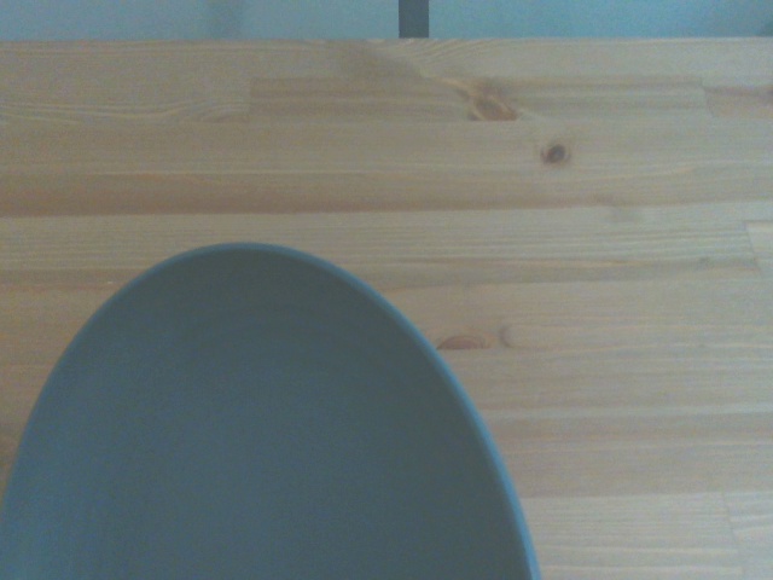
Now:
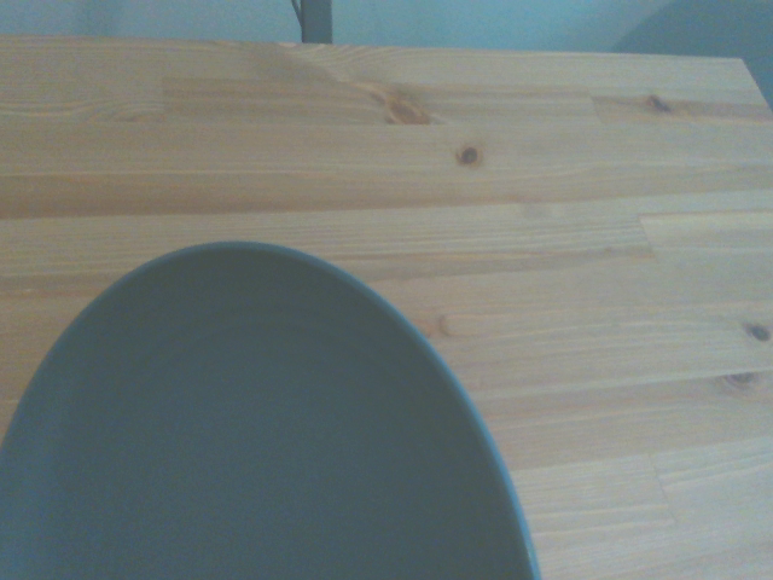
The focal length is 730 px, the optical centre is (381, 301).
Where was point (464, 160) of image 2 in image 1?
[549, 158]
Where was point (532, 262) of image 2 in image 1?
[612, 272]
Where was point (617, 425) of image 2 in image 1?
[690, 456]
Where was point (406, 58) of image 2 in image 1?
[499, 50]
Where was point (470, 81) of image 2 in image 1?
[567, 73]
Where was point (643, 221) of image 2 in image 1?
[750, 229]
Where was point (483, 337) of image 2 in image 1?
[547, 351]
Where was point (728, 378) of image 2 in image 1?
out of view
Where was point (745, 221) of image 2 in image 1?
out of view
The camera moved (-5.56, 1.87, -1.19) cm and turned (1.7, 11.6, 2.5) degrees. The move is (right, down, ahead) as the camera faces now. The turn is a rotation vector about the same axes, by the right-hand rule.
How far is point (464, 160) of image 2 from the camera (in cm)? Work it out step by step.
Same point in image 1: (549, 158)
Lens distortion: small
Corrected for the turn = (549, 158) rotated by (-1.7, -11.6, -2.5) degrees = (392, 180)
Parallax in x = 392 - 464 = -72 px
Pixels from centre = 392 - 381 = 11 px
Depth = (focal length · move right - pixels from centre · move ahead) / parallax = (730 · (-5.56) - 11 · (-1.19)) / (-72) = (-4058.8 - (-13.09)) / (-72) = -4045.71 / (-72) = 56.2 cm
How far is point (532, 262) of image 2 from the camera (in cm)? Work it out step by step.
Same point in image 1: (612, 272)
Lens distortion: small
Corrected for the turn = (612, 272) rotated by (-1.7, -11.6, -2.5) degrees = (456, 288)
Parallax in x = 456 - 532 = -76 px
Pixels from centre = 456 - 381 = 75 px
Depth = (focal length · move right - pixels from centre · move ahead) / parallax = (730 · (-5.56) - 75 · (-1.19)) / (-76) = (-4058.8 - (-89.25)) / (-76) = -3969.55 / (-76) = 52.2 cm
